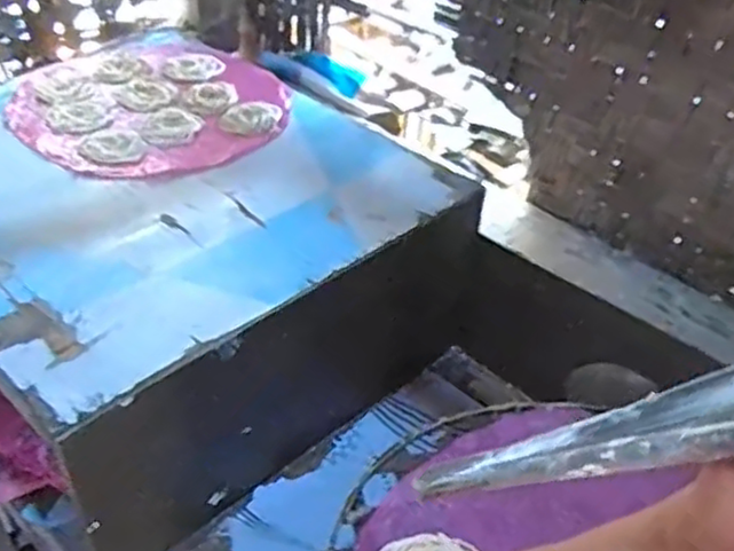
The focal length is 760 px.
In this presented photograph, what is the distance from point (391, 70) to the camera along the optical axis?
138.8cm

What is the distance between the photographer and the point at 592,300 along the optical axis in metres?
0.951

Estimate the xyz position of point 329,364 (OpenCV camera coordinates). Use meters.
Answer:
(-0.041, 0.095, 0.804)

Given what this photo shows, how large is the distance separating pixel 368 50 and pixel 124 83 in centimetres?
51.1

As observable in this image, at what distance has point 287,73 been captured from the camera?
1.398m

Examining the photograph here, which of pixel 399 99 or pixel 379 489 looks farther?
pixel 399 99

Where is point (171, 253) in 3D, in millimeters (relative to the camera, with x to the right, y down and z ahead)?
(-191, -21, 737)

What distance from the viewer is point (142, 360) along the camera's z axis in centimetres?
62.4

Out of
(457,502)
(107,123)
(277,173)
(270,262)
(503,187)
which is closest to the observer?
(457,502)

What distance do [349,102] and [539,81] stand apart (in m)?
0.383

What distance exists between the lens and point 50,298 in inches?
26.70

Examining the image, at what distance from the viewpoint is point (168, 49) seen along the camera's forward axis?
1.084 metres

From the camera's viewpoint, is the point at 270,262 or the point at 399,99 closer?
the point at 270,262

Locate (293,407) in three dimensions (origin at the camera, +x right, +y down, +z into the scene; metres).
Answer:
(-0.078, 0.140, 0.797)

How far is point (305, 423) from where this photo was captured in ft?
2.710

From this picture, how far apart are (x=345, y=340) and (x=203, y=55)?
0.509 meters

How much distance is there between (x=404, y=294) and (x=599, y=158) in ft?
1.100

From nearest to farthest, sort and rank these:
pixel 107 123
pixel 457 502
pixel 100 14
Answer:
pixel 457 502 < pixel 107 123 < pixel 100 14

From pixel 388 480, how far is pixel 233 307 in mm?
218

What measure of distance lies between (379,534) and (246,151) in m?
0.509

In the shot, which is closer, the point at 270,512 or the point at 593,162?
the point at 270,512

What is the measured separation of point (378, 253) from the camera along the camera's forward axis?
765 mm

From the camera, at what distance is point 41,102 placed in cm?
96.8
